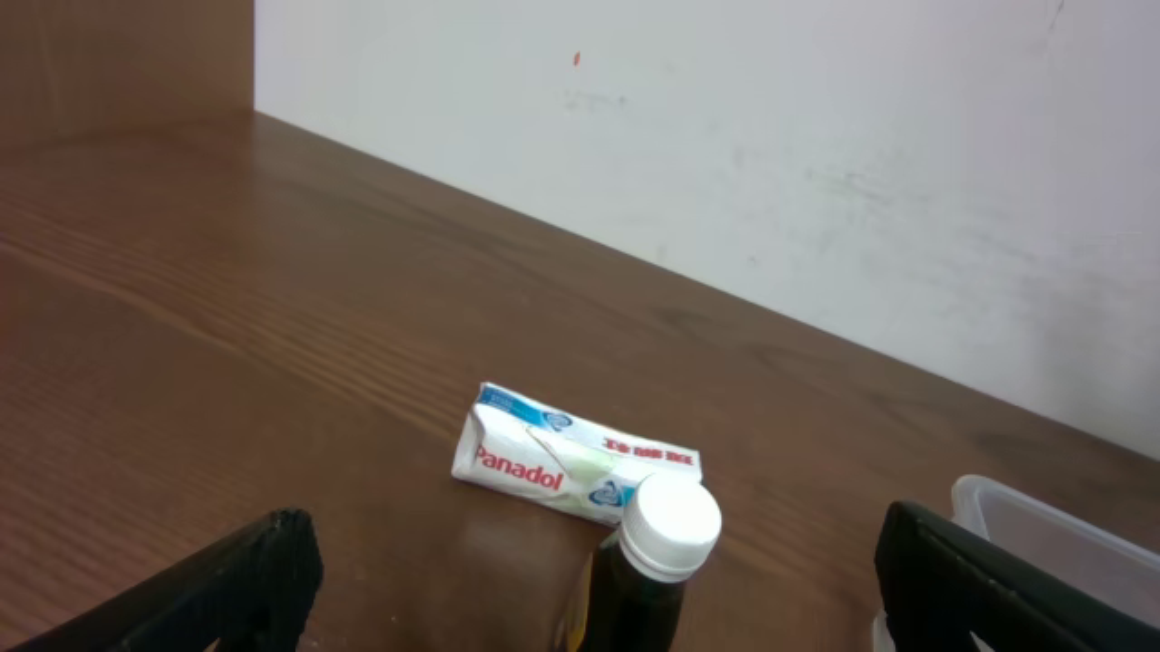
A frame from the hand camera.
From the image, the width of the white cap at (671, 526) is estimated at 29mm.
